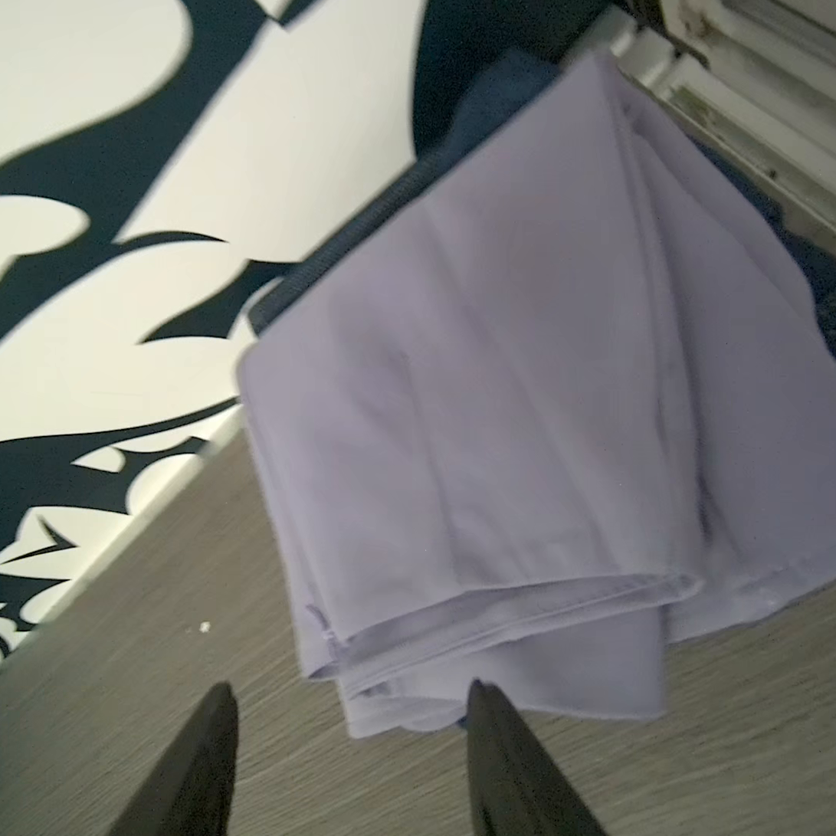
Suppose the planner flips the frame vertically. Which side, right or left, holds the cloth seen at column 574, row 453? Right
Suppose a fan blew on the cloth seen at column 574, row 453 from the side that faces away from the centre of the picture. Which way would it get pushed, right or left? Left
